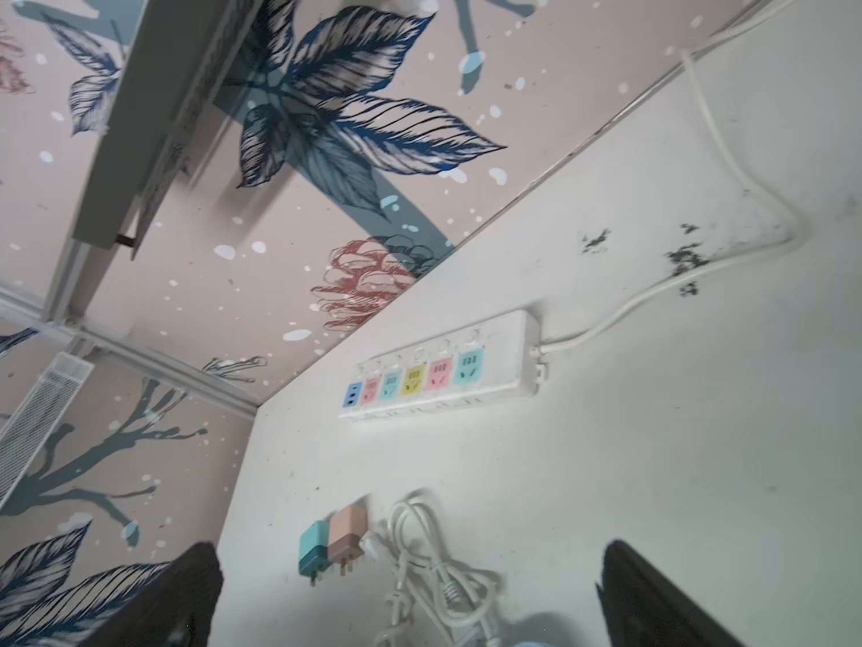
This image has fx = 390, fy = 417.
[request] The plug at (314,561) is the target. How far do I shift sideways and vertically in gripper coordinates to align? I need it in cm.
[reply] To line the gripper up with the plug at (314,561) in its own frame, it should move 10.6 centimetres to the left and 32.7 centimetres down.
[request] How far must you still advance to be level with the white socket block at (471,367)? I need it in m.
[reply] About 0.269 metres.
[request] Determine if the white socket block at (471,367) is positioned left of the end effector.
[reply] No
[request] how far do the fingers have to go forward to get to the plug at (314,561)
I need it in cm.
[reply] About 22.9 centimetres, forward only.
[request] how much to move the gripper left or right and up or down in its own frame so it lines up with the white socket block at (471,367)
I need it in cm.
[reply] Shift 6.5 centimetres to the right and 11.0 centimetres down.
